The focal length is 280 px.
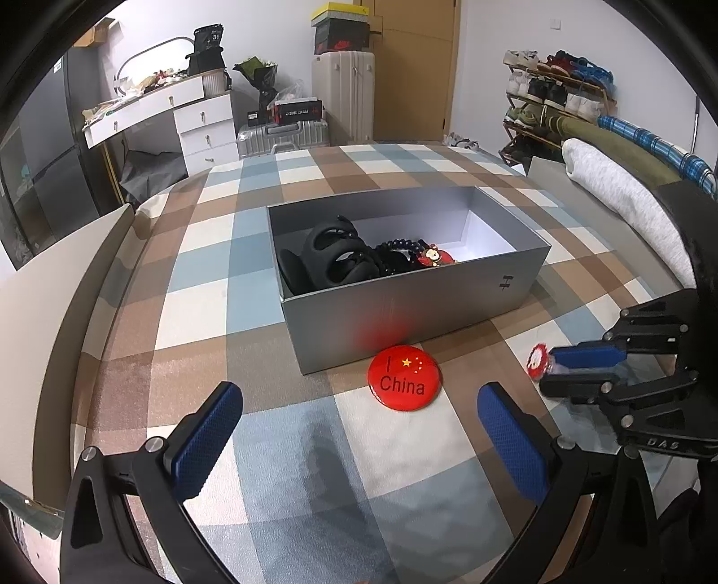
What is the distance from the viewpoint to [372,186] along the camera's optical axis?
0.357 meters

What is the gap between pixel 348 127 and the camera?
4.598 ft

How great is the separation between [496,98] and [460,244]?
207.4 centimetres

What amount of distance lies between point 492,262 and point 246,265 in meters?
0.200

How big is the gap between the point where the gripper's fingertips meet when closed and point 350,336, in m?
0.028

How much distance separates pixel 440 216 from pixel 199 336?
225 millimetres

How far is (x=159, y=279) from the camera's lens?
0.222 metres

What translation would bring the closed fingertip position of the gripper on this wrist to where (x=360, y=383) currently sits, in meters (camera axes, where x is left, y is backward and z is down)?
(-0.001, -0.032, 0.011)

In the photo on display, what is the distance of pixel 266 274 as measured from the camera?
22.8 centimetres

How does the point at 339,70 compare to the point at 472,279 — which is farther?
the point at 339,70

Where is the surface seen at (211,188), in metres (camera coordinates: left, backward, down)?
(0.235, -0.365, -0.188)

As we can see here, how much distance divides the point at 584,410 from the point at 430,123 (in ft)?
8.282

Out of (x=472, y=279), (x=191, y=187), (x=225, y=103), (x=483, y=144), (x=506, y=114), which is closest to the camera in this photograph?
(x=472, y=279)

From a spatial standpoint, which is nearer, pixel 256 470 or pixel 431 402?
pixel 256 470

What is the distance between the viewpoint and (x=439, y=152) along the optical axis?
1.656ft

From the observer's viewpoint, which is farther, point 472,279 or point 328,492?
point 472,279

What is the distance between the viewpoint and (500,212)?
7.95 inches

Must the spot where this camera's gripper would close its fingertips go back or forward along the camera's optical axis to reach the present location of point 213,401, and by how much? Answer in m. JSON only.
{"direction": "back", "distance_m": 0.043}

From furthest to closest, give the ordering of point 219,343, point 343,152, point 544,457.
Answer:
point 343,152 → point 219,343 → point 544,457

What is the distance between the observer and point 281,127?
112.7cm

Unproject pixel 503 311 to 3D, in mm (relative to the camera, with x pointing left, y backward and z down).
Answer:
(-115, -200, 4)

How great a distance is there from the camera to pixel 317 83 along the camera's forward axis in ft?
4.396

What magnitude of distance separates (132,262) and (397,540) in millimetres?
359

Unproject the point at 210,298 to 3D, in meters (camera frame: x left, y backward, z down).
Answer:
(0.124, -0.206, -0.007)

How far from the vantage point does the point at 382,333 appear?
16.0 centimetres

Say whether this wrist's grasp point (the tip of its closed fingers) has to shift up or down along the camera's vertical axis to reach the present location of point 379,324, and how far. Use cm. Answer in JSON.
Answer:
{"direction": "up", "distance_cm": 2.5}

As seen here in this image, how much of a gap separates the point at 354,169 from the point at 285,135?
1.063 meters
